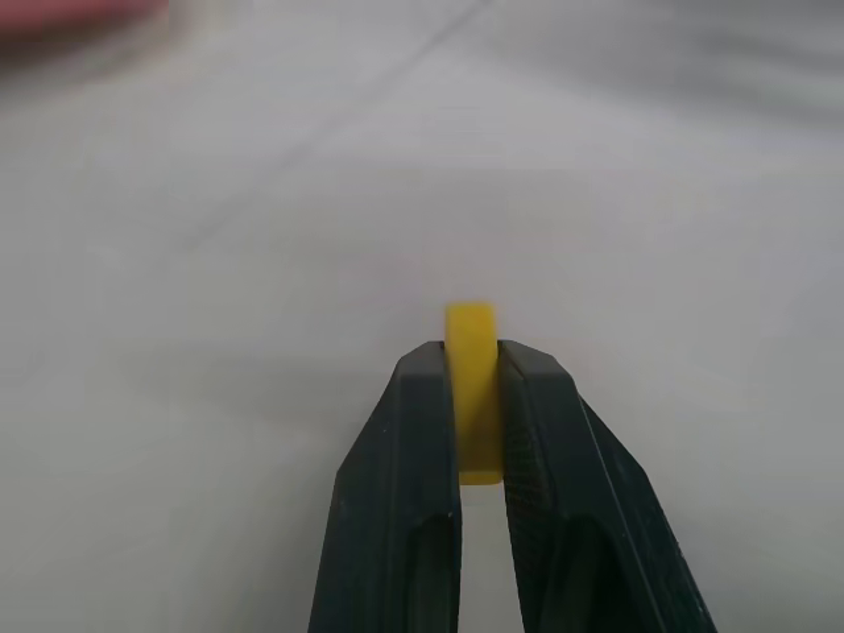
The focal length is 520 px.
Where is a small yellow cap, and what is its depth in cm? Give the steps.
Pixel: (472, 381)
Edges: (469, 302), (476, 484)
Apparent size = sqrt((476 - 469)**2 + (484 - 302)**2) = 182 px
True size ~ 3.1 cm
Depth = focal length * true size / apparent size = 520 * 3.1 / 182 = 8.9 cm
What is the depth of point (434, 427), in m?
0.068
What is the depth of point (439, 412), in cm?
7.1
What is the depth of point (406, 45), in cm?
25.2
